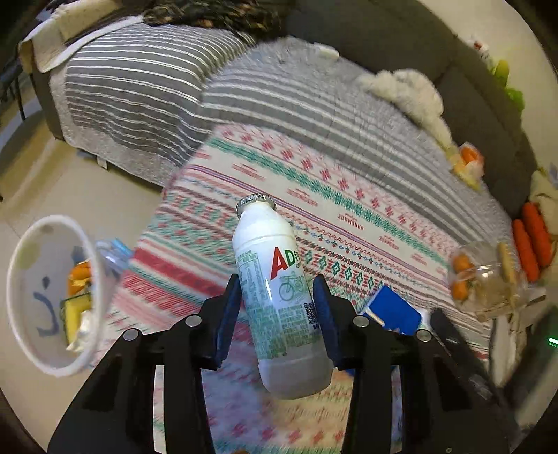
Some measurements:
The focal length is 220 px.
### How far into the scene is the white bottle @ 279,300, counting from the camera? Tell me briefly.
10.6cm, roughly.

### If you stretched a string from the white bottle @ 279,300 straight to point 225,126, how long would it be? Tell me briefly.
Looks like 25.7cm.

### quick check: point 191,286 or point 135,159 closer to cam? Tell me briefly.
The nearer one is point 191,286.

### Please compare point 386,265 and point 126,321 and say which is nearer to the camera. Tell me briefly.
That would be point 126,321.

